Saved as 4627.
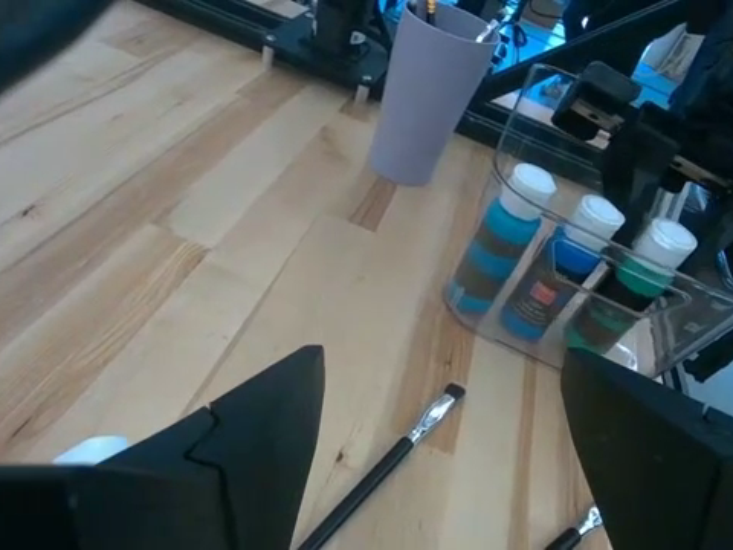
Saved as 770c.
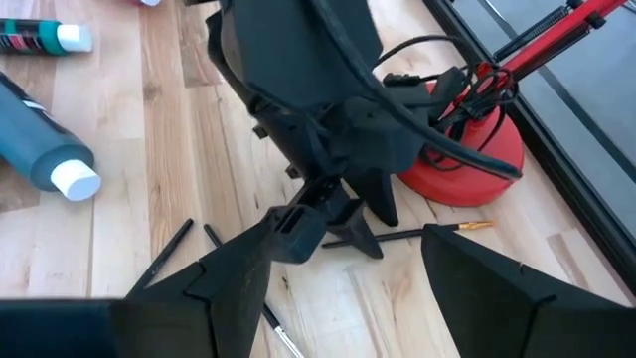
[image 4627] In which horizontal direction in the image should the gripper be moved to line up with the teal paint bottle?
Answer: Right.
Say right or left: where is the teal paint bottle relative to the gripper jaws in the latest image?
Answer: Left.
